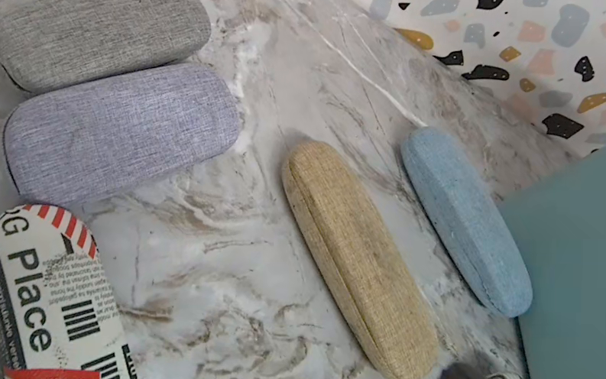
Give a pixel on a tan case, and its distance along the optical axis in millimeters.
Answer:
(358,254), 369 millimeters

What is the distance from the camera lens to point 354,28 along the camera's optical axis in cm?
55.6

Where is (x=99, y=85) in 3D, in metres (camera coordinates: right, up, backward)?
(-0.114, 0.054, -0.269)

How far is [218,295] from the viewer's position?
321 mm

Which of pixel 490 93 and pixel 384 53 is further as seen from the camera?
pixel 490 93

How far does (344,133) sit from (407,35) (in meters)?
0.256

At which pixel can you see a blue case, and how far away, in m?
(466,218), 0.479 m

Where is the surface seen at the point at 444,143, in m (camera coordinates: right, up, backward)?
(0.120, 0.042, -0.505)

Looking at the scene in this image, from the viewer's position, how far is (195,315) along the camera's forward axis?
0.305 m

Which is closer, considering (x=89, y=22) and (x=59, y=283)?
(x=59, y=283)

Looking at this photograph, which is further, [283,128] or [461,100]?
[461,100]

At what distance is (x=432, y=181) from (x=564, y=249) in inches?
4.60

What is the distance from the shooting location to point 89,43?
27.5 cm

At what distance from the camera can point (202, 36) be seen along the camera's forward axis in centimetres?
34.9

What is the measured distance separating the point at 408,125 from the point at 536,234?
0.137 metres

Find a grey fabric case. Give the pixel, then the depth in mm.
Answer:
[99, 32], 282 mm

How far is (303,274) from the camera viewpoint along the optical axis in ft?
1.236

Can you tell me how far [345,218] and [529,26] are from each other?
421 mm

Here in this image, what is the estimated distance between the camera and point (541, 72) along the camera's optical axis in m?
0.723

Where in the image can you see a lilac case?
[118,137]

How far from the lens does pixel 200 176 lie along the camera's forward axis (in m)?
0.343
